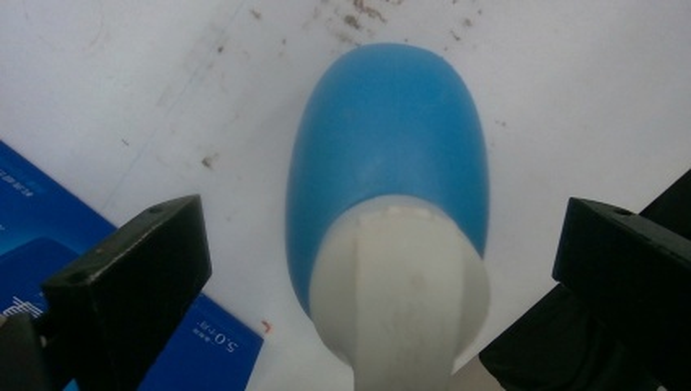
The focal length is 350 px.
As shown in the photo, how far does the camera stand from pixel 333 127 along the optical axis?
80mm

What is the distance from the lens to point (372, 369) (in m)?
0.057

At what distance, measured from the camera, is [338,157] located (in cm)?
7.6

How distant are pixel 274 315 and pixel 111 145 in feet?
0.562

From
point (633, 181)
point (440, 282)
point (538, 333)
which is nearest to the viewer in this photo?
point (440, 282)

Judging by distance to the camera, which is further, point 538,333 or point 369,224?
point 538,333

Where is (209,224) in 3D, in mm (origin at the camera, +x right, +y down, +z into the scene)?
(-99, 21, 258)

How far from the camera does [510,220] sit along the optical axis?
25.4 cm

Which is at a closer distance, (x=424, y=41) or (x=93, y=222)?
(x=424, y=41)

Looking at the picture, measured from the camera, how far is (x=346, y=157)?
75 mm

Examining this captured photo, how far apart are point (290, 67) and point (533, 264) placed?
0.225 m

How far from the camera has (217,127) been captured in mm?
241

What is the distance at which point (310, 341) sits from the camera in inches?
11.16

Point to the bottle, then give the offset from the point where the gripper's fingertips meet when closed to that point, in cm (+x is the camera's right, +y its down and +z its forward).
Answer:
[390, 153], offset (-0.1, -1.5, -4.0)

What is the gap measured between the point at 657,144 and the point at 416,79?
0.819 ft

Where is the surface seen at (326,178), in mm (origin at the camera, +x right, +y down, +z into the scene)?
(-4, -4, 76)

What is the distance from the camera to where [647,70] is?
22.6 cm

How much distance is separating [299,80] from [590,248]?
19.4cm
